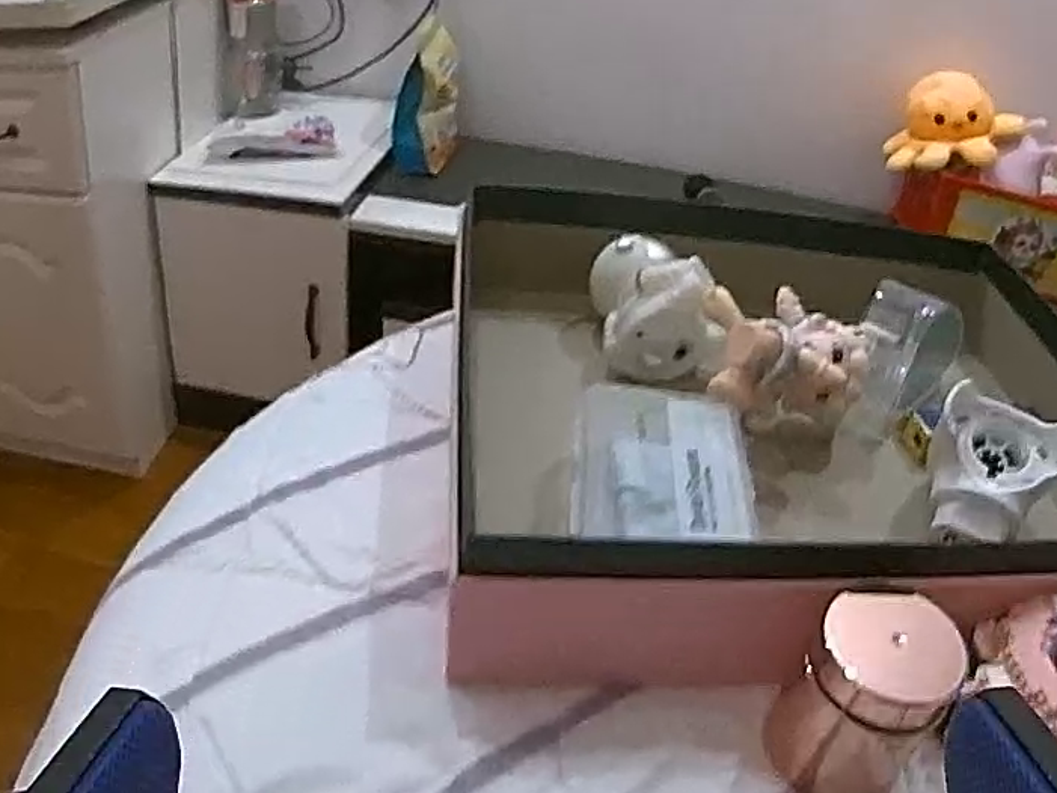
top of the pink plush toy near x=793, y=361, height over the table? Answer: about 0.062m
